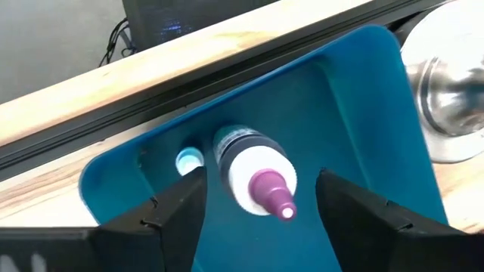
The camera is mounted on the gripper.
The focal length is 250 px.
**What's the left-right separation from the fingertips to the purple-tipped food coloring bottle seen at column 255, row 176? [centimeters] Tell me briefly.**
0.5 centimeters left or so.

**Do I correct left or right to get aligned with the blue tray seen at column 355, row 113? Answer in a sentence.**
Pretty sure it's right.

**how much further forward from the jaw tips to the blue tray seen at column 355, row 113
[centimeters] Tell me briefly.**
9.3 centimeters forward.

